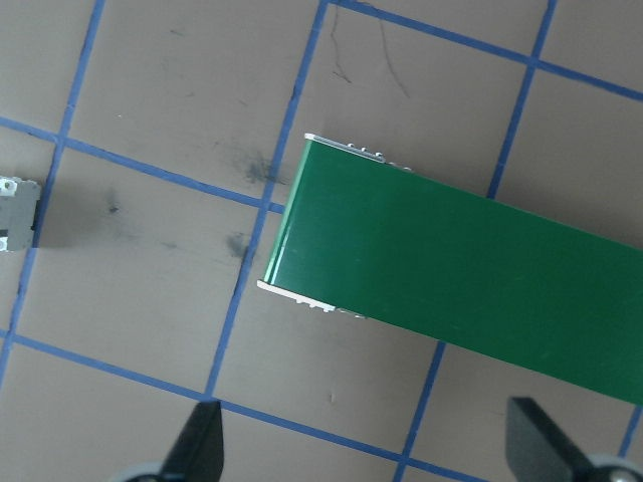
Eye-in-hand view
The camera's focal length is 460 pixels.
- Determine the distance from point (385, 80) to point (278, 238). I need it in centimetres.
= 21.6
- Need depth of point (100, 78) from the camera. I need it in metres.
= 0.522
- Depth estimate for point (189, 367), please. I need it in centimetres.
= 53.9
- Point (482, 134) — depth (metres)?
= 0.519
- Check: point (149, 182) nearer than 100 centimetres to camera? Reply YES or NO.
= YES.
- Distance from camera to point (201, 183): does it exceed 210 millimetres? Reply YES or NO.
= YES.
